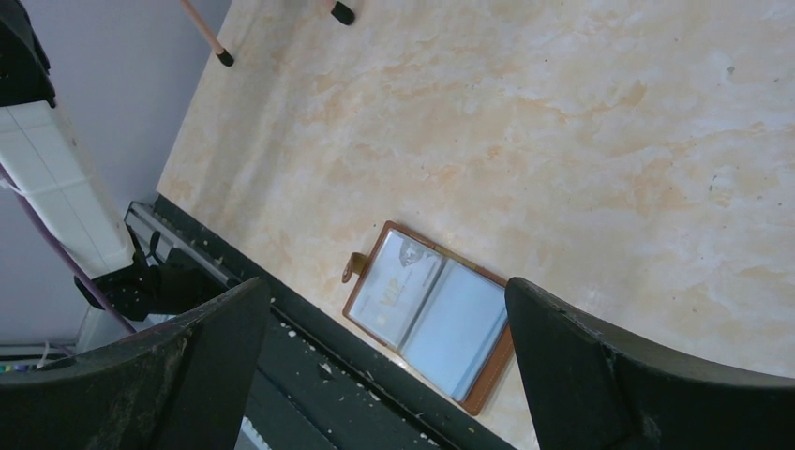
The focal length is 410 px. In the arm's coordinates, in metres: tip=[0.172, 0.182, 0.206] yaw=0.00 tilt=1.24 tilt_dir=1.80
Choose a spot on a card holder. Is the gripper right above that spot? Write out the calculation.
Card holder: at (430, 314)
Spot straight below the gripper: (534, 320)
Offset right in the image ~ -0.084 m
Offset up in the image ~ 0.008 m
Image right, in the arm's axes = (cos(yaw), sin(yaw)) = (cos(0.00), sin(0.00)) = (1.000, 0.000)
Image up, in the arm's axes = (-sin(yaw), cos(yaw)) = (0.000, 1.000)
Move = offset right * image right + offset up * image up = -0.084 * (1.000, 0.000) + 0.008 * (0.000, 1.000) = (-0.084, 0.008) m
Goal = tip + move = (0.172, 0.182) + (-0.084, 0.008) = (0.088, 0.190) m
Length of the move = sqrt((-0.084)**2 + 0.008**2) = 0.084 m
Lined up (within 0.02 m)? 0.084 >= 0.02, so no
